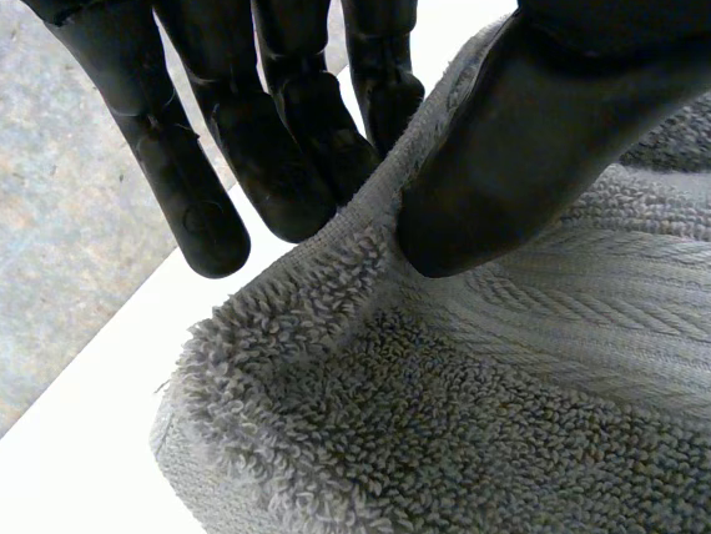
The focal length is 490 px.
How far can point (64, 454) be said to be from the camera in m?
0.397

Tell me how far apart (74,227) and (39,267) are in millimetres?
55

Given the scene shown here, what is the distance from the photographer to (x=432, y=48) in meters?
0.508

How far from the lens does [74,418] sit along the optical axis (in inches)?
17.21

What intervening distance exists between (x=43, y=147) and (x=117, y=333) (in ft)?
0.687

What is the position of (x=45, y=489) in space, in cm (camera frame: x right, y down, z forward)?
(-23.9, 17.2, 37.7)

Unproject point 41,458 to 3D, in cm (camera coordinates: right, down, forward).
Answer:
(-27.0, 16.5, 42.1)

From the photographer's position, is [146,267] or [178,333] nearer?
[178,333]

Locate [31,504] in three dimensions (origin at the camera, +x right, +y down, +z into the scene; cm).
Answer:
(-24.8, 18.2, 37.4)

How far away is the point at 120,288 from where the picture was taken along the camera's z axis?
1.884 ft

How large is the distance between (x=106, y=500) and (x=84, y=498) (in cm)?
3.4

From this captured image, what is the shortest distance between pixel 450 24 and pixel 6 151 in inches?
18.74

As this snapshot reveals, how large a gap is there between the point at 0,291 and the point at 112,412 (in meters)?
0.232

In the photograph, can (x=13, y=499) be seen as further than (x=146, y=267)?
No

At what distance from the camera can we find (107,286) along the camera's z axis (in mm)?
567

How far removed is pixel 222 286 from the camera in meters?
0.426

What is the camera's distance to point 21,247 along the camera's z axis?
516mm

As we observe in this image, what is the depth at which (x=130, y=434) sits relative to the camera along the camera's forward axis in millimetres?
347

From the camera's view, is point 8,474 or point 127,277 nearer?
point 8,474

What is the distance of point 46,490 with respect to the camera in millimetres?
373

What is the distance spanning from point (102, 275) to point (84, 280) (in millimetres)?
20
